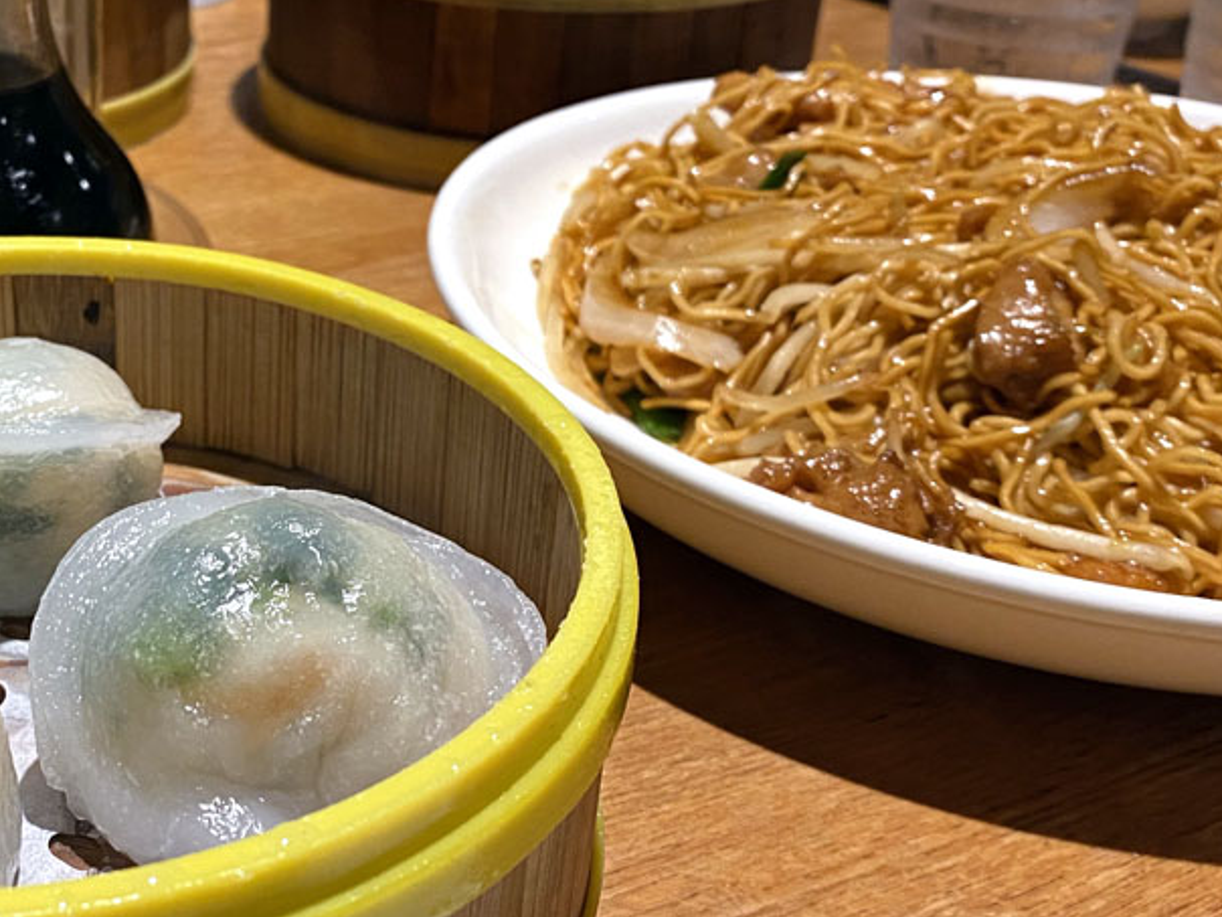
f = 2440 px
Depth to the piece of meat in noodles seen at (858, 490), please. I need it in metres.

0.447

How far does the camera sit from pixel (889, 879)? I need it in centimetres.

39.0

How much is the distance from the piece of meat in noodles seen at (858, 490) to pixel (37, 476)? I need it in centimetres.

15.8

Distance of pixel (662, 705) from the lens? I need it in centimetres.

42.8

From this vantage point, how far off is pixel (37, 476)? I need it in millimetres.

382

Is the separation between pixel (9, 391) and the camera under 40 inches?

Yep

